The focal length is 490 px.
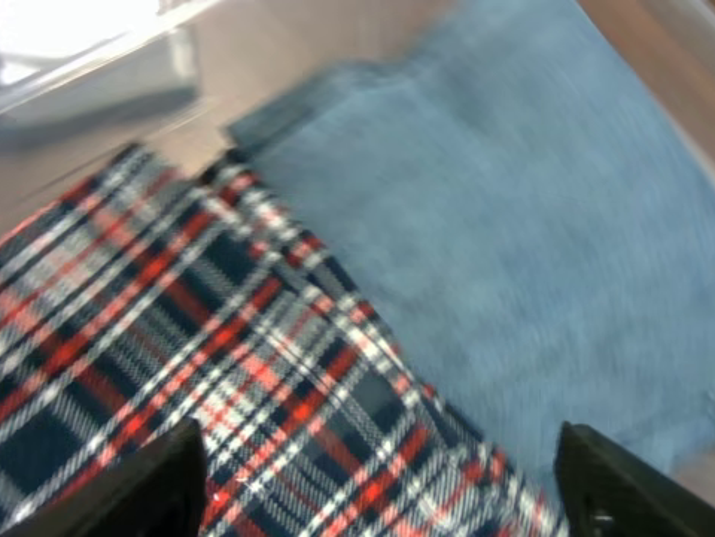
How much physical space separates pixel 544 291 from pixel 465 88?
9.4 centimetres

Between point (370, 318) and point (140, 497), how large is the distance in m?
0.113

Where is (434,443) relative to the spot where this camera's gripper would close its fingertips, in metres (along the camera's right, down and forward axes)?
(0.018, 0.022, 0.059)

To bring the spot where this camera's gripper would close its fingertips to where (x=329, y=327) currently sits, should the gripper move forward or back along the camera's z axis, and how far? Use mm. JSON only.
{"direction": "forward", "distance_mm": 74}

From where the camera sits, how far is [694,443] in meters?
0.174

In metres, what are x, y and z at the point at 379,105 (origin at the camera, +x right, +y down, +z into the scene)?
(0.009, -0.068, 0.202)

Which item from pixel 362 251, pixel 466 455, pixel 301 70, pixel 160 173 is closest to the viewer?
pixel 466 455

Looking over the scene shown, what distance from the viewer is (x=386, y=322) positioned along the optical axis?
200mm

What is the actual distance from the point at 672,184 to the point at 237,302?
181 mm

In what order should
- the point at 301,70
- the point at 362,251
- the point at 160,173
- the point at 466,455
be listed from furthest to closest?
the point at 301,70 > the point at 362,251 > the point at 160,173 > the point at 466,455

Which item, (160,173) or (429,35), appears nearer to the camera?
(160,173)

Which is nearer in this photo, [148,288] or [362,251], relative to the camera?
[148,288]

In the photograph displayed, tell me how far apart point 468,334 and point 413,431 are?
52 millimetres

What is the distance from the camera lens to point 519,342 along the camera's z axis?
191 mm

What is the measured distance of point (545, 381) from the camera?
0.610 feet

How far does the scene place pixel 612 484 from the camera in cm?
7.6

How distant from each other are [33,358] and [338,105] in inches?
5.54

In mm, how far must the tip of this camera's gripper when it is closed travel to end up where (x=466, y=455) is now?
70

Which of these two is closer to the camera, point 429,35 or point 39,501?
point 39,501

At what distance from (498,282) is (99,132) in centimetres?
24.7

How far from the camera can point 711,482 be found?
26.5 centimetres

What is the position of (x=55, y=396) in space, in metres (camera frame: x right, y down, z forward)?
(-0.096, 0.041, 0.162)

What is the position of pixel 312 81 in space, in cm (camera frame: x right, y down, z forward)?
(-1.9, -7.9, 20.5)

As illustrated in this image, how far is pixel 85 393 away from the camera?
0.536ft

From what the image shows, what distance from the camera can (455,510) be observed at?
0.149m

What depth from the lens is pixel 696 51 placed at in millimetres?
339

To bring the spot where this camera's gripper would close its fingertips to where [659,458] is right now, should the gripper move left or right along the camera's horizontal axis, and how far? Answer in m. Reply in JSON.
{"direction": "right", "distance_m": 0.107}
